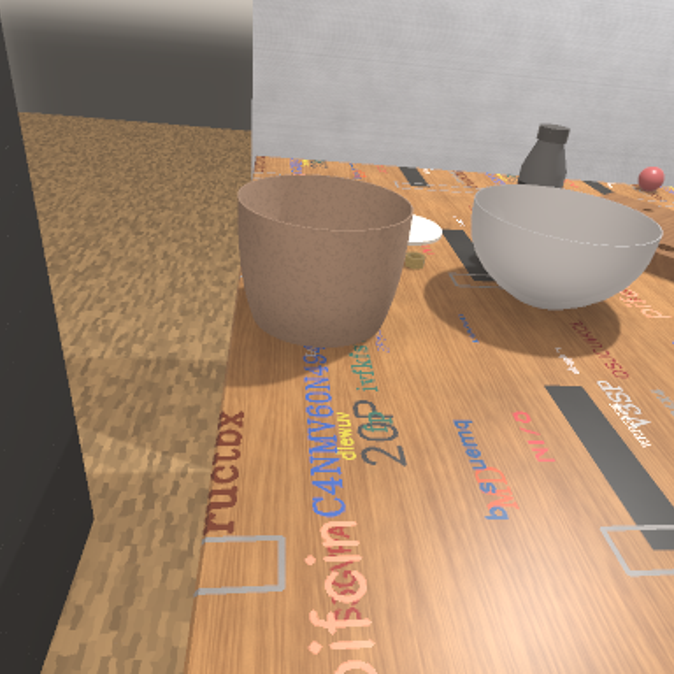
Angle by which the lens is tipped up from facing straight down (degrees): 59 deg
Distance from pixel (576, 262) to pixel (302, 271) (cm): 22 centimeters
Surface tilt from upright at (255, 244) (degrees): 2 deg
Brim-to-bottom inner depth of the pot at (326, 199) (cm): 9 centimeters
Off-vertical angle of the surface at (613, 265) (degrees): 6 deg
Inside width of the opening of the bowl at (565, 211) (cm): 16 centimeters
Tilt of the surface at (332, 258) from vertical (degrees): 1 deg
